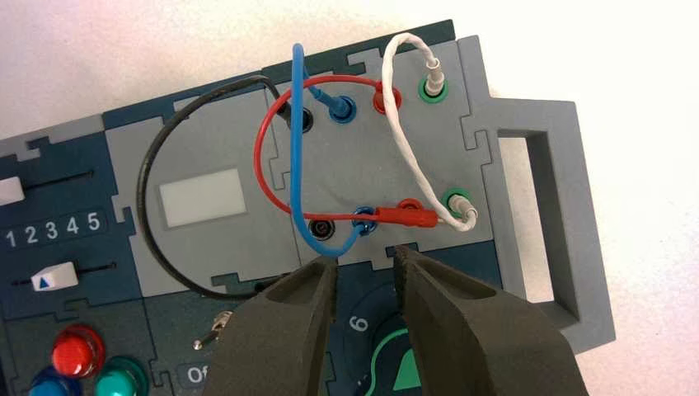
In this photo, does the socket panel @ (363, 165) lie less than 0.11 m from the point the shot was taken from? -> No.
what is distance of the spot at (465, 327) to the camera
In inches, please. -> 3 in.
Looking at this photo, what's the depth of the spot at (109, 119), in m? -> 0.20 m.
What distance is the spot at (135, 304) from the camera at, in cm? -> 21 cm.
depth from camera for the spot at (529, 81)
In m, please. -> 0.25 m.
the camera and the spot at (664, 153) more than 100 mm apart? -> Yes.
